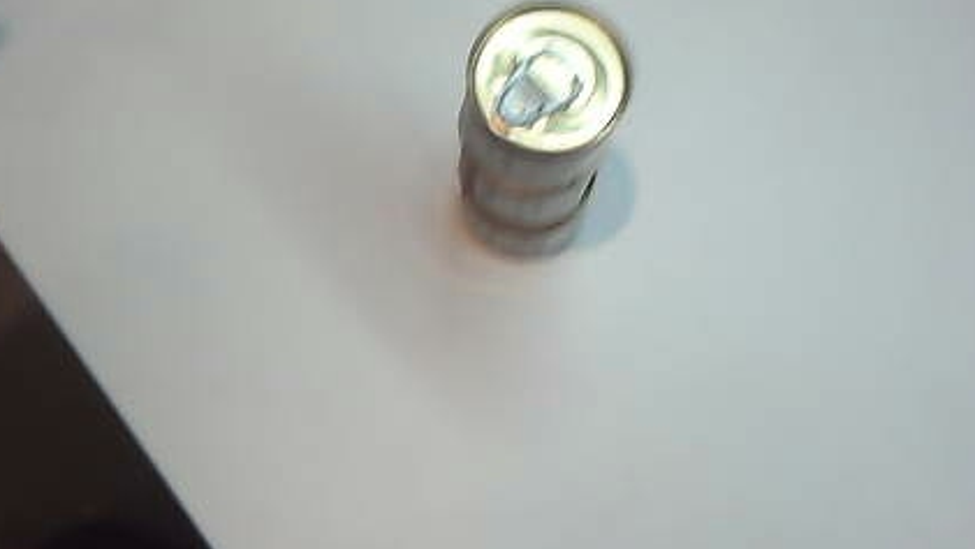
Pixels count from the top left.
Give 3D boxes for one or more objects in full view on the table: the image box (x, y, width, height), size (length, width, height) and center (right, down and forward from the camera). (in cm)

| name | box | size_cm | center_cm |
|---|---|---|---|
| metal can | [459, 2, 173, 253] | [5.3, 5.1, 10.9] | [1.9, -4.8, 38.9] |

